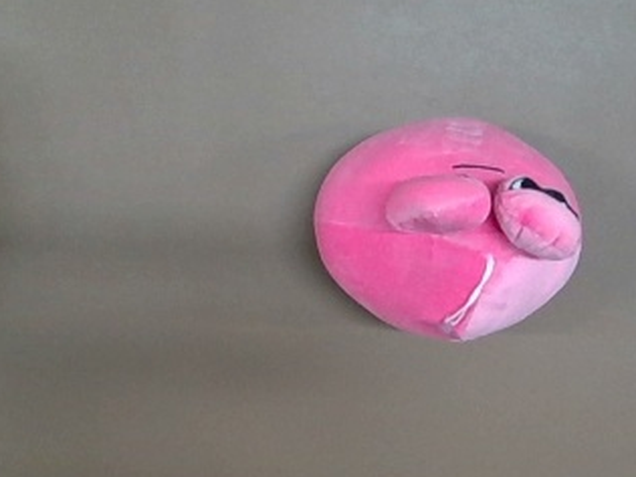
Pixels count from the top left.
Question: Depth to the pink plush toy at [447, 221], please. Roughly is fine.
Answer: approx. 44 centimeters

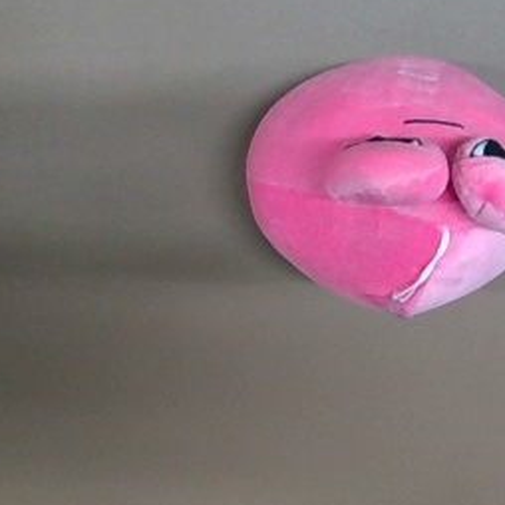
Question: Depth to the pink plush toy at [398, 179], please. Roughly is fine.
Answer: approx. 36 centimeters

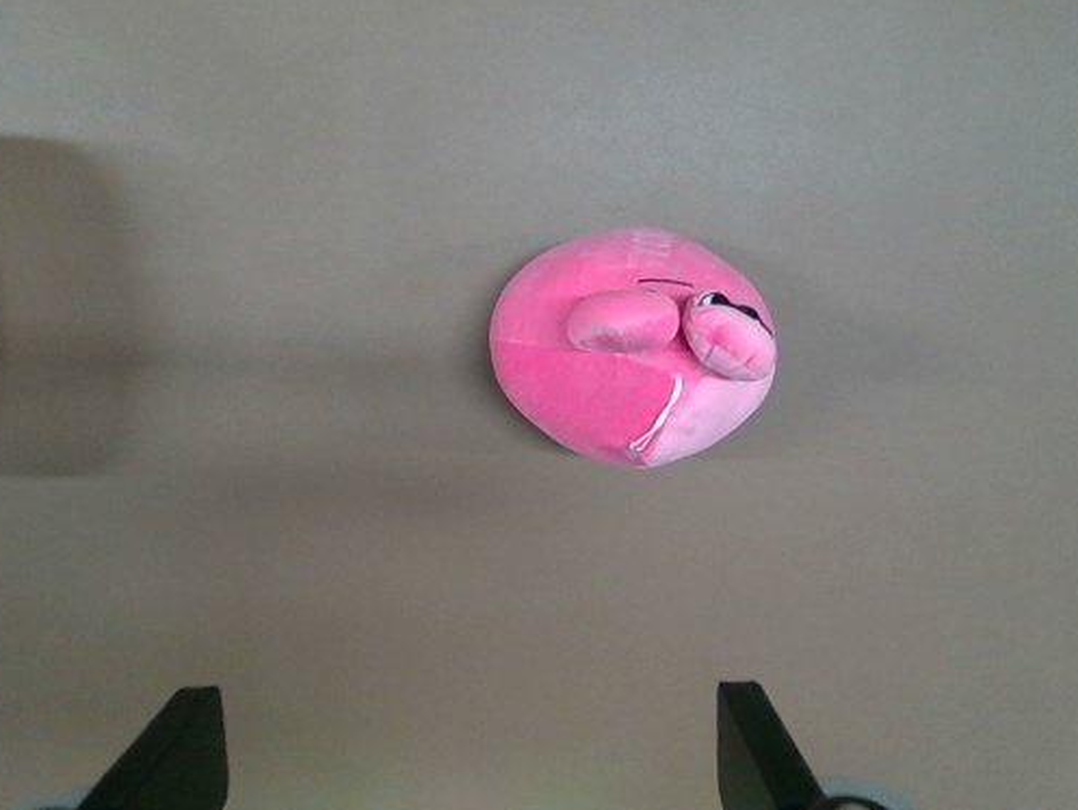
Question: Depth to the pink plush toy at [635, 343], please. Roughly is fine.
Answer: approx. 45 centimeters

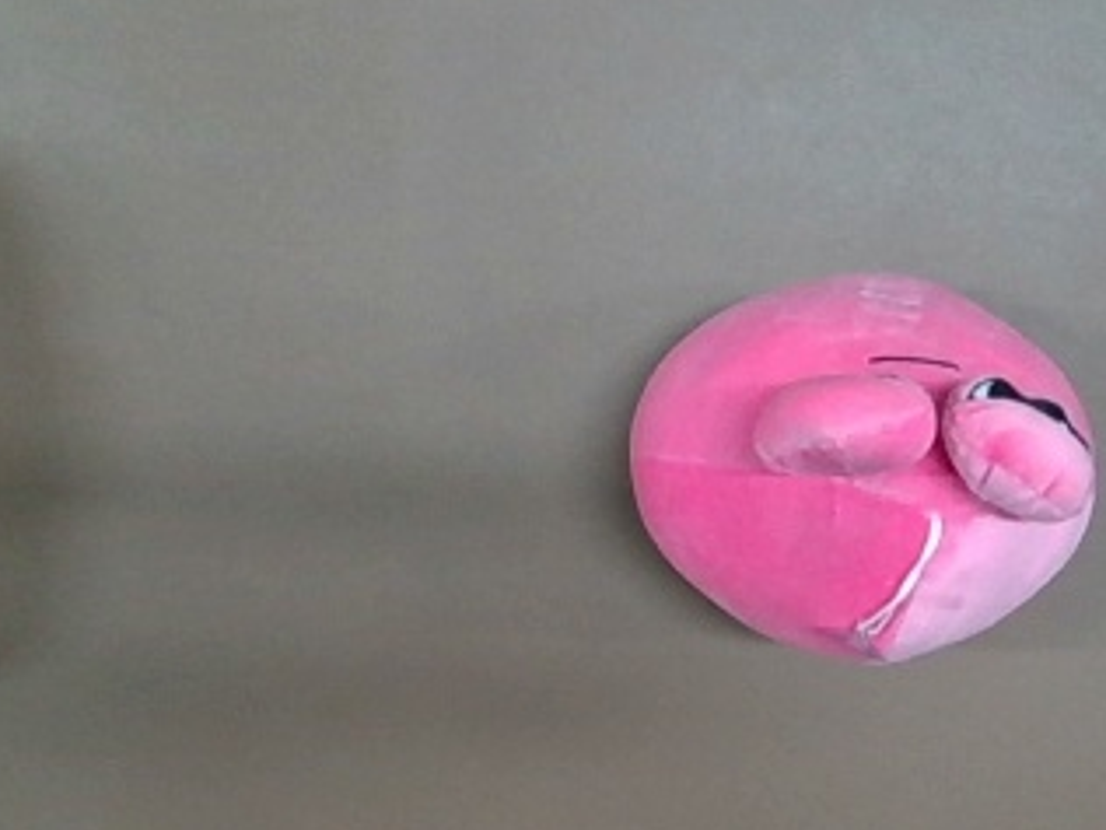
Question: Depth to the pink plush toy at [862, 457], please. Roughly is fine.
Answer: approx. 44 centimeters

